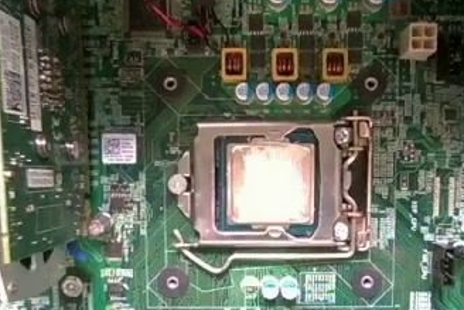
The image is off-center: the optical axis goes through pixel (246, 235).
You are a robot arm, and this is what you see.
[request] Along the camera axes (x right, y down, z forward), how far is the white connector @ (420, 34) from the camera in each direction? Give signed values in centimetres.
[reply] 6.1, -7.1, 19.6
